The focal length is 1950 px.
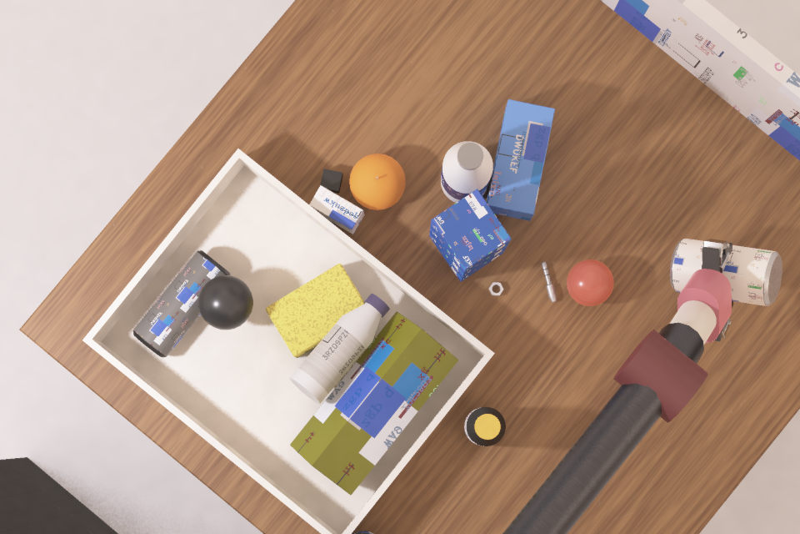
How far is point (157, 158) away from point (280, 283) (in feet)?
3.151

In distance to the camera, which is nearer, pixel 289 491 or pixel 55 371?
pixel 289 491

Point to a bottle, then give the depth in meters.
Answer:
(466, 170), 2.253 meters

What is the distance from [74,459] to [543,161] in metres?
1.256

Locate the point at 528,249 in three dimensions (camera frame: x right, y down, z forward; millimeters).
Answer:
(162, -21, 2452)

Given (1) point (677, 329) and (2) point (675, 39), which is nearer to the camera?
(1) point (677, 329)

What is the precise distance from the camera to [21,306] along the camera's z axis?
332.7cm

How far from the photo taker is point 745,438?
7.982 ft

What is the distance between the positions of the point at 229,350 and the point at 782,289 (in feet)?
2.285

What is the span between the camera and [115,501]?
10.826ft

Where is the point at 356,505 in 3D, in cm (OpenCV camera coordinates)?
(-5.4, 29.5, 242.5)

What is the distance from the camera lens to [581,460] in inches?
84.06

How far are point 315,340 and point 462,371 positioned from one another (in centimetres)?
18.9

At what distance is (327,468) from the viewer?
7.682ft

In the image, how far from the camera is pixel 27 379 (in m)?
3.317

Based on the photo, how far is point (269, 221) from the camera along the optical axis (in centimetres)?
245.3

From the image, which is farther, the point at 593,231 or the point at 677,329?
the point at 593,231

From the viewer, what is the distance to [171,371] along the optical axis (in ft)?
8.000
